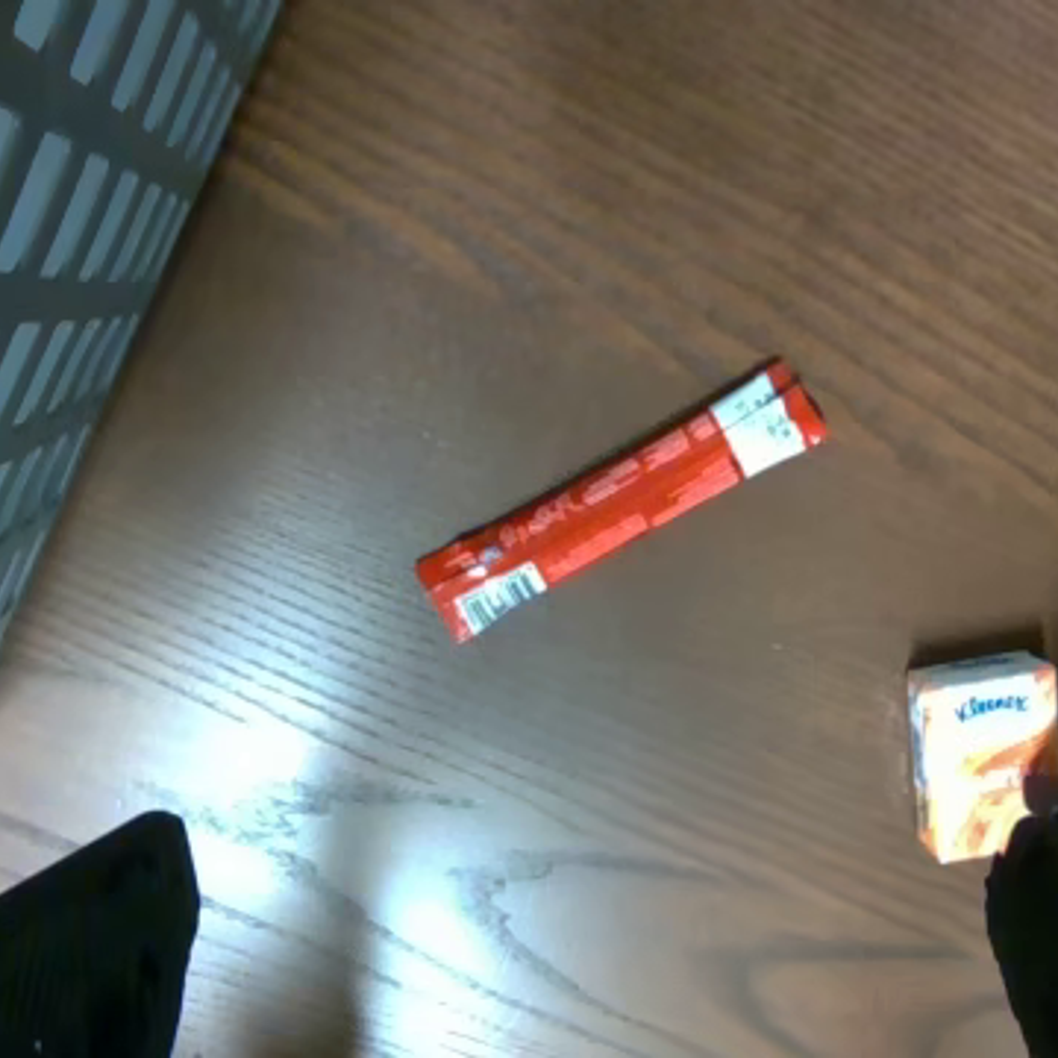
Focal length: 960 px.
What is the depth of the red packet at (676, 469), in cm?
35.6
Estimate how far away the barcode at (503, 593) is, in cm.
36.0
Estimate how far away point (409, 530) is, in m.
0.354
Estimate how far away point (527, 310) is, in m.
0.345
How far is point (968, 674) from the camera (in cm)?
37.3
